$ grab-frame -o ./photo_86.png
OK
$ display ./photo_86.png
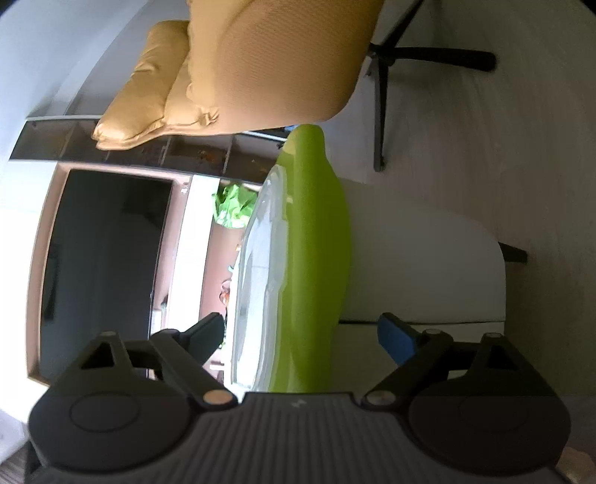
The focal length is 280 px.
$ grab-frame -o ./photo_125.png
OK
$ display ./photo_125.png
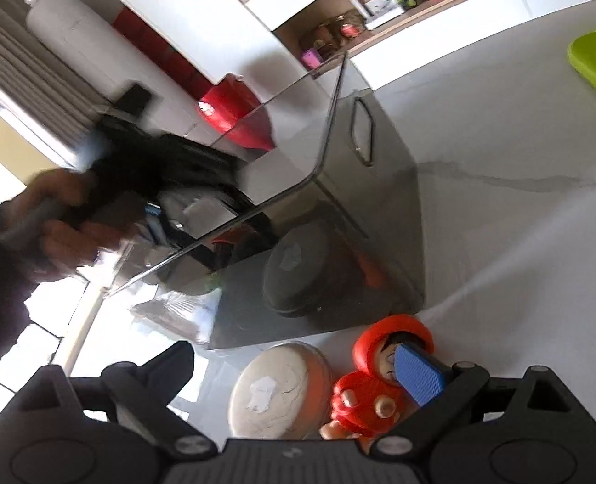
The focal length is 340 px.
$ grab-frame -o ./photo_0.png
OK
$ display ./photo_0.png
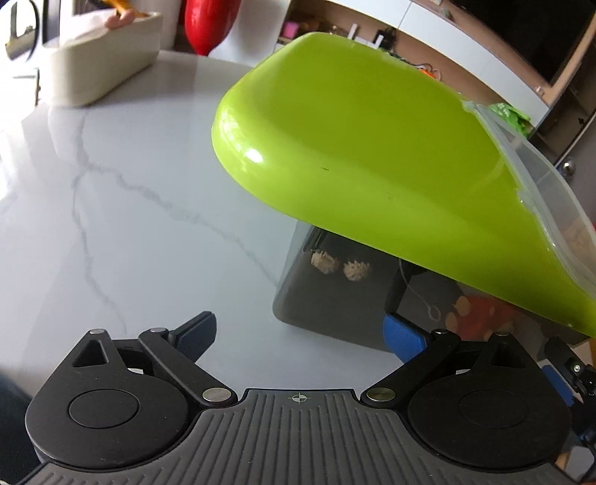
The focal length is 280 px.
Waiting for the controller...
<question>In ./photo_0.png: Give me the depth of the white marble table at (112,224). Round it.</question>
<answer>About 0.2 metres.</answer>
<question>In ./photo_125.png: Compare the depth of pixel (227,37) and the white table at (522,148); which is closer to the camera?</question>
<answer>the white table at (522,148)</answer>
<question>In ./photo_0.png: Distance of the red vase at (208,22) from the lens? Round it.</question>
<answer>I'd say 0.9 metres.</answer>
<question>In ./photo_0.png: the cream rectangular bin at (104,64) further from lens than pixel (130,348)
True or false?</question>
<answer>true</answer>
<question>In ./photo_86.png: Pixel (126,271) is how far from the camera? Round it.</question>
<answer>1.5 metres, roughly.</answer>
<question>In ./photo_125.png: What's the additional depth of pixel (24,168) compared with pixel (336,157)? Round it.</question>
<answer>It's 1.6 metres farther away.</answer>
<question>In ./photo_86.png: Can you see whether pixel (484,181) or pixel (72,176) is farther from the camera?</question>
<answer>Farther: pixel (72,176)</answer>
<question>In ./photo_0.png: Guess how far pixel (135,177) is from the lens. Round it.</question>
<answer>Estimated at 0.2 metres.</answer>
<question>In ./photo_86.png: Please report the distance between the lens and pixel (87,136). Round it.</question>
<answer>Around 1.5 metres.</answer>
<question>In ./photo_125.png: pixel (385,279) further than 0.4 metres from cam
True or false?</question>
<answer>false</answer>
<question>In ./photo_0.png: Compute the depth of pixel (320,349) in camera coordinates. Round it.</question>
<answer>Roughly 0.2 metres from the viewpoint.</answer>
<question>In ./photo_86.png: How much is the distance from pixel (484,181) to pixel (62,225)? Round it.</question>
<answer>About 2.2 metres.</answer>
